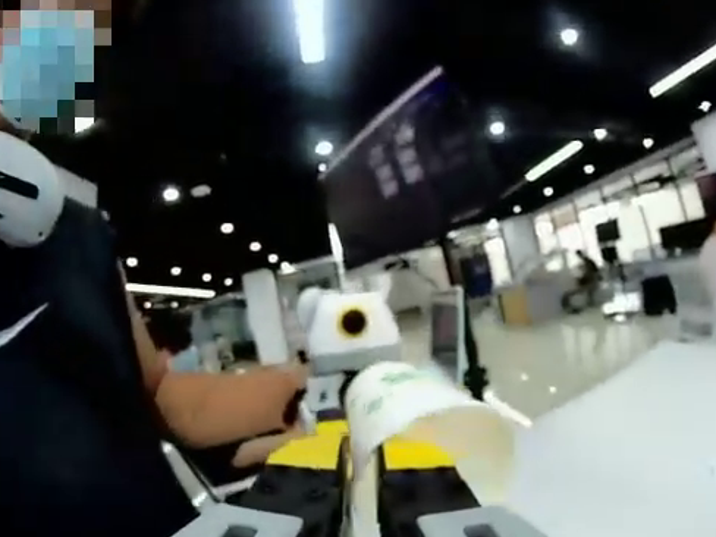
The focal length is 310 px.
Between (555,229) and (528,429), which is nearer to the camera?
(528,429)

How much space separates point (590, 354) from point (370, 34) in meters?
3.939

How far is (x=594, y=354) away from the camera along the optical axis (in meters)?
2.827

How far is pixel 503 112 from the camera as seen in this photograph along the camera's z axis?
2784mm

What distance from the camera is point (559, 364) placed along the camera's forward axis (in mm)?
2994

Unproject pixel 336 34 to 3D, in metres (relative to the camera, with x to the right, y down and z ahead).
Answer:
(-0.135, -1.528, 1.596)

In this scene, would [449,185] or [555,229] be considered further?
[555,229]

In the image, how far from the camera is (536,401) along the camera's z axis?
7.804 feet

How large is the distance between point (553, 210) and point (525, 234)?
0.780 meters

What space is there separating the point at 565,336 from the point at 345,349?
4870 millimetres

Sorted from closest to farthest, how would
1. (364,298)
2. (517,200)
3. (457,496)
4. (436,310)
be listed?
(457,496), (364,298), (436,310), (517,200)

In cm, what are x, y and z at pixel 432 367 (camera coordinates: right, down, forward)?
(23.1, 30.4, 91.2)

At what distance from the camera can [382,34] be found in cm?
165.7

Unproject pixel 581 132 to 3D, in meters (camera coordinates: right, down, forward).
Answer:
(3.088, -1.990, 3.216)

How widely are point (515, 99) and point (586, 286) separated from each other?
13.096 ft

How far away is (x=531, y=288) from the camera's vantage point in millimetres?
4903

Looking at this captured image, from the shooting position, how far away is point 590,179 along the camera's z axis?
183.66 inches

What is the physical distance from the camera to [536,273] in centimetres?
531.7

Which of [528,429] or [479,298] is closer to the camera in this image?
[528,429]

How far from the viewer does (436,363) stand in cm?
86.0

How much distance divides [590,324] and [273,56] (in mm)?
5291

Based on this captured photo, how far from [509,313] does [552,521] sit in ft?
17.979

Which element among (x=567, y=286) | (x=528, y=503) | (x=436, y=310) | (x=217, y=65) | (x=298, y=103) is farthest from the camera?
(x=567, y=286)
